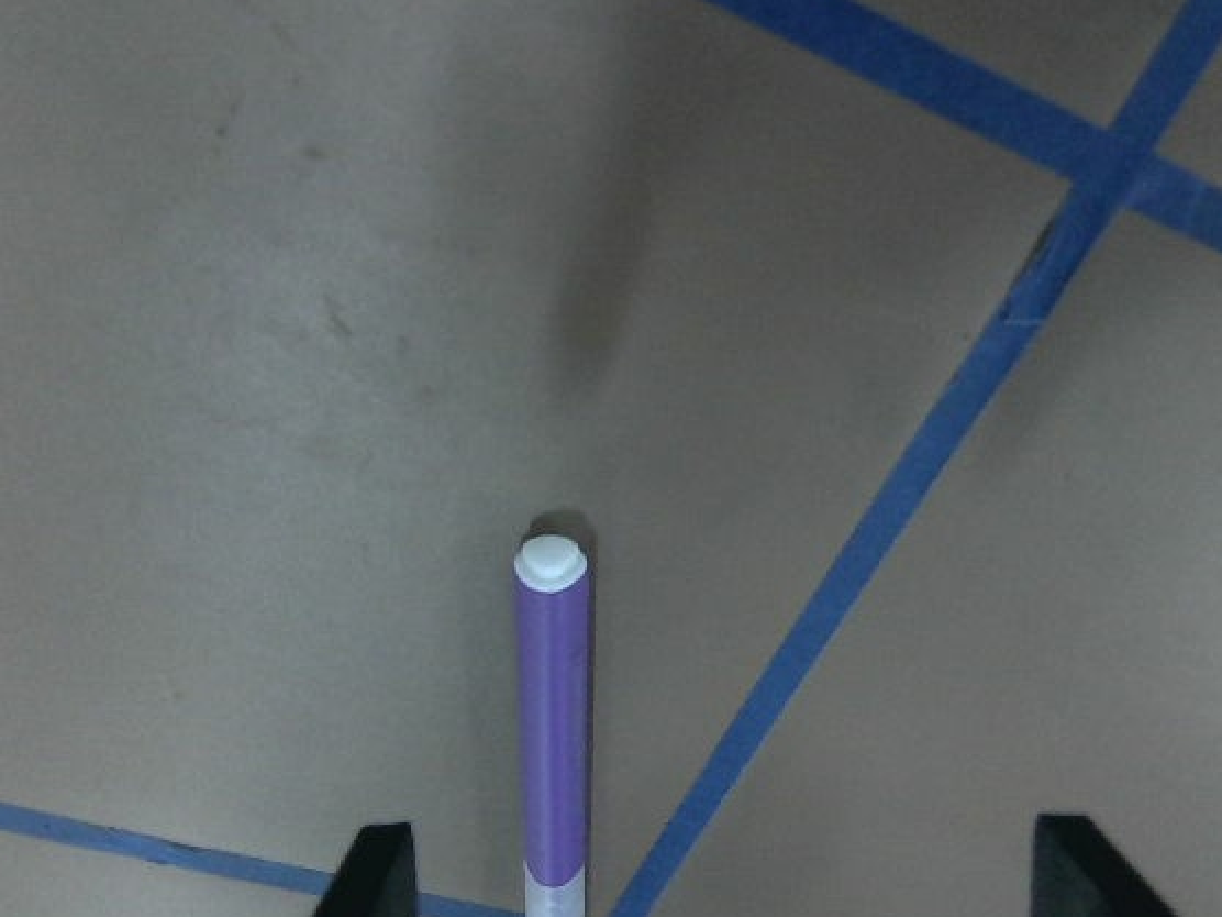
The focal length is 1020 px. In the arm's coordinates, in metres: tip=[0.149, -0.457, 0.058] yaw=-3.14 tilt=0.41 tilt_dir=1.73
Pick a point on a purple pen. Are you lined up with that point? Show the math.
Purple pen: at (552, 570)
Where the gripper would land: (671, 568)
Error right in the picture ≈ -0.026 m
Error up in the picture ≈ 0.008 m
Picture right, in the arm's axes = (cos(yaw), sin(yaw)) = (cos(-3.14), sin(-3.14)) = (-1.000, -0.002)
Picture up, in the arm's axes = (-sin(yaw), cos(yaw)) = (0.002, -1.000)
Move = error right · picture right + error up · picture up = -0.026 · (-1.000, -0.002) + 0.008 · (0.002, -1.000) = (0.026, -0.008) m
New position = tip + move = (0.149, -0.457) + (0.026, -0.008) = (0.175, -0.465) m
Distance to move = √(0.026² + (-0.008)²) = 0.027 m
Lined up (within 0.02 m)? 0.027 ≥ 0.02, so no
